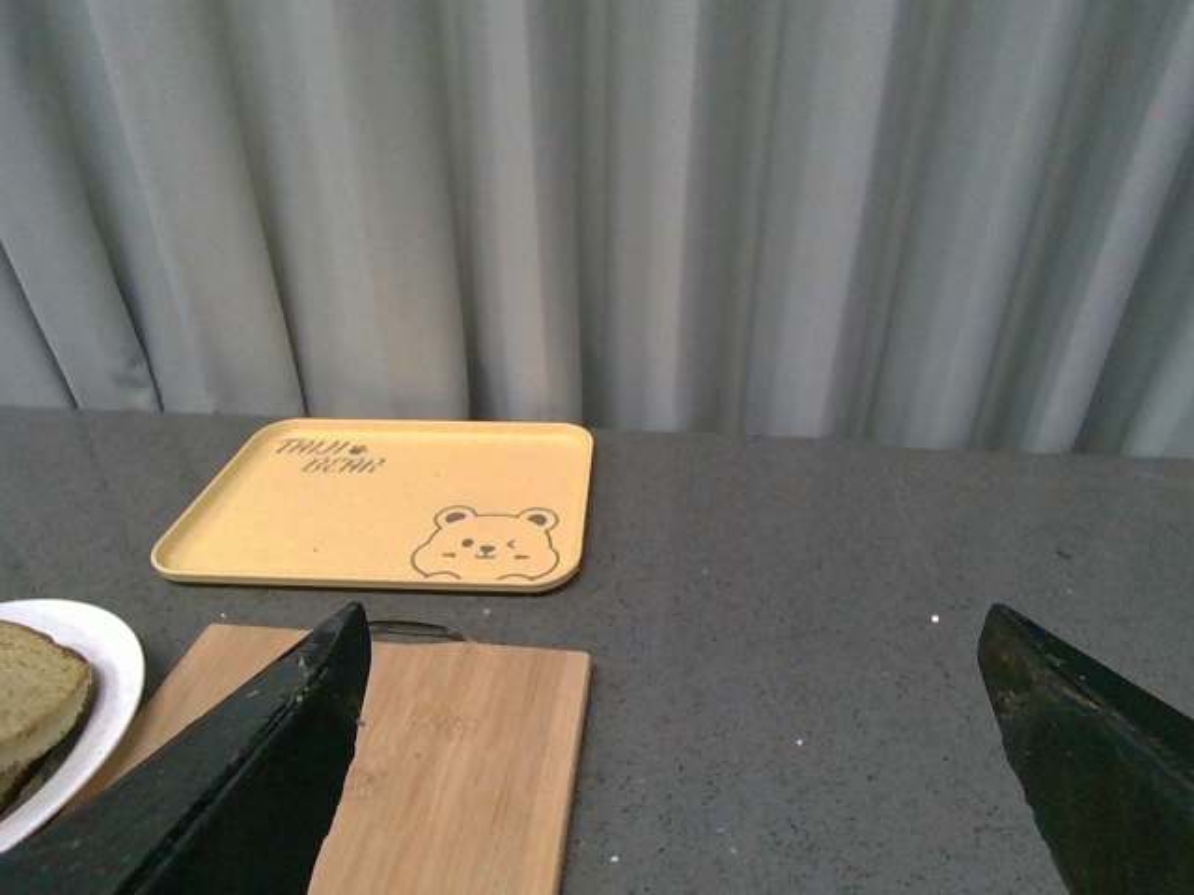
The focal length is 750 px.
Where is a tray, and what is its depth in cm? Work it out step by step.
Position in the image: (325, 502)
Opposite edges: (194, 500), (584, 509)
Size in pixels = √((584 − 194)² + (509 − 500)²) = 390 px
Actual size ≈ 31.6 cm
Depth = focal length × actual size / size in pixels = 750 × 31.6 / 390 = 60.8 cm
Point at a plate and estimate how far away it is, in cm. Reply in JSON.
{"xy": [88, 629], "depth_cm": 44.2}
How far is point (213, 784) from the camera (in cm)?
6.7
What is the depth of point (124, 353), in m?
0.725
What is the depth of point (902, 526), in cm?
58.3
